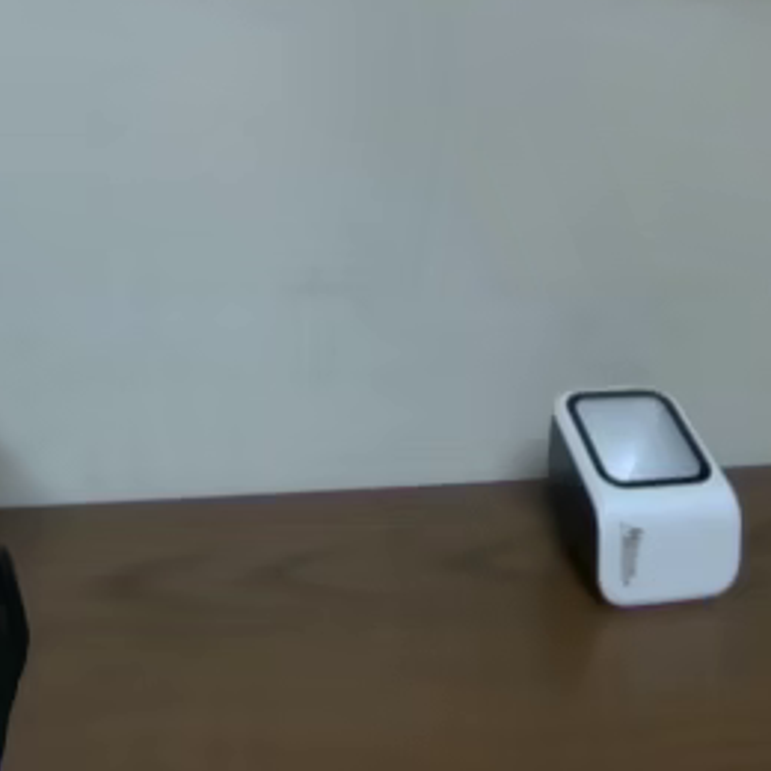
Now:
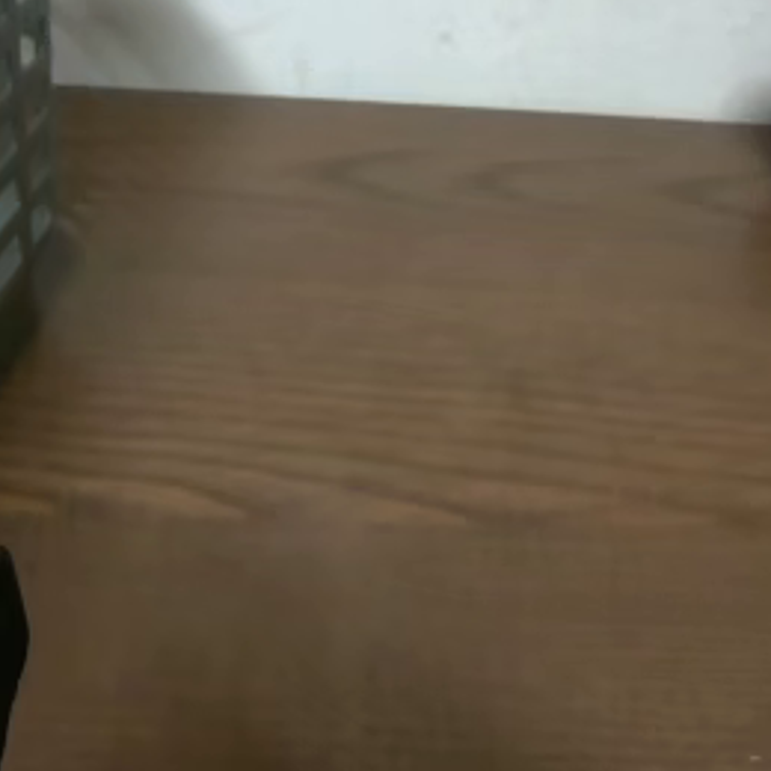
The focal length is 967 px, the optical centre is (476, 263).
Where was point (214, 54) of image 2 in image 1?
[2, 471]
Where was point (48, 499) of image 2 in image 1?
out of view
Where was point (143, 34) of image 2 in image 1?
out of view
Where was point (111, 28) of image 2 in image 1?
out of view
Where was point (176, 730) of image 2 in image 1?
out of view
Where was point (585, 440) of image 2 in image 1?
out of view
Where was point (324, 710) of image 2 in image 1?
out of view
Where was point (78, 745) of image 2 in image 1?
out of view
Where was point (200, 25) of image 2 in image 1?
out of view
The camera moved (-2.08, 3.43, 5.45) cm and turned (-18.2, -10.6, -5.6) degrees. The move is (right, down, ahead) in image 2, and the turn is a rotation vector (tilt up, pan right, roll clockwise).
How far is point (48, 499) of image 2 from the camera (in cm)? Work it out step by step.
Same point in image 1: out of view, so can't triangulate
Depth by eye ≈ 31.7 cm
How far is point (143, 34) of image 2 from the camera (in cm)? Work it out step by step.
Same point in image 1: out of view, so can't triangulate
Depth by eye ≈ 58.3 cm
